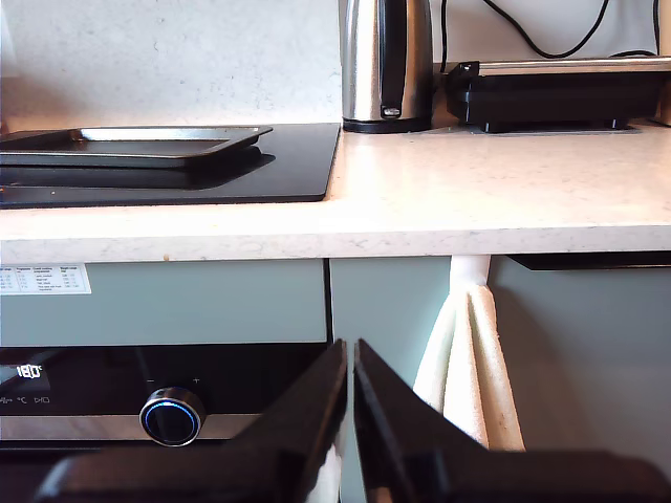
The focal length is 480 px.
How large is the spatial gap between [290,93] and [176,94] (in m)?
0.243

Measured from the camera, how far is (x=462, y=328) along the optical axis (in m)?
0.351

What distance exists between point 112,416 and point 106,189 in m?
0.213

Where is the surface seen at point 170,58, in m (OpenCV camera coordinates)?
(-0.352, -0.399, 0.987)

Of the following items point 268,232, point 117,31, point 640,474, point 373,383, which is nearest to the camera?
point 640,474

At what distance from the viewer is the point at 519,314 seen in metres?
0.379

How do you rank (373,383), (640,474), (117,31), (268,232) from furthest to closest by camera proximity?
1. (117,31)
2. (268,232)
3. (373,383)
4. (640,474)

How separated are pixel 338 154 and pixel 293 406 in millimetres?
577

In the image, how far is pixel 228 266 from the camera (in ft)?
1.167

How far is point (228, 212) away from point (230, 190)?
0.221 ft

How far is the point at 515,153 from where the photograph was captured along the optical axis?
23.95 inches

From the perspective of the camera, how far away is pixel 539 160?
1.828 ft

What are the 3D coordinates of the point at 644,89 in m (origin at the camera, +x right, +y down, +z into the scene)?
(0.447, -0.240, 0.708)

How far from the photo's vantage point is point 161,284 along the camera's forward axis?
0.361m

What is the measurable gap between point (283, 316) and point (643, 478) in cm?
33.1

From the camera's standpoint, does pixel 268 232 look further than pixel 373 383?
Yes

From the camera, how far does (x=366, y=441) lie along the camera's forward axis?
102 mm

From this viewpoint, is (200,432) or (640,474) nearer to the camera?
(640,474)

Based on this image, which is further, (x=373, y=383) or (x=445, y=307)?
(x=445, y=307)

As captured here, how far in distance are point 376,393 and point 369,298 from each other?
0.272 meters

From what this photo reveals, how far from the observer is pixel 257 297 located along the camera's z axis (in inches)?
14.38

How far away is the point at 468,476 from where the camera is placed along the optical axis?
0.175 ft

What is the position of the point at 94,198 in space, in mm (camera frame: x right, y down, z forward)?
(-222, -48, 432)
